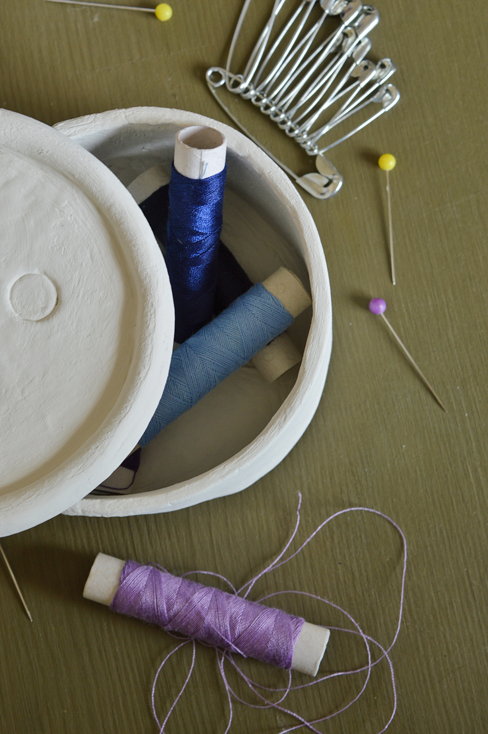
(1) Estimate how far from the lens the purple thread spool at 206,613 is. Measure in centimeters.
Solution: Its depth is about 18.8 cm.
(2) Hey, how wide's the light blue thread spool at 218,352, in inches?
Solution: It measures about 0.6 in.
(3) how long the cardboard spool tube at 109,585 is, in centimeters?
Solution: Maybe 6.4 cm.
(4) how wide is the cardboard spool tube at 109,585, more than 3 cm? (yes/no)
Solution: no
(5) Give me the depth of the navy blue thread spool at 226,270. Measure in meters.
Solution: Approximately 0.213 m.
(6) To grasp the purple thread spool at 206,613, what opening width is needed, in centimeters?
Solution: Something like 1.4 cm.
